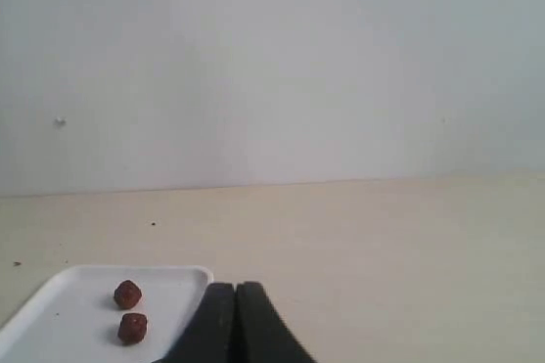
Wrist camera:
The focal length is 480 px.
Q: Aligning with the tray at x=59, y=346. Lateral correction? Vertical correction in centimeters? A rough figure will do. Use a full sentence.
A: The gripper is lined up with the tray once it moves 15 cm to the left and 21 cm down.
Q: Determine if the end effector, advanced 10 cm along its pointing direction, would still be short of the tray.
A: yes
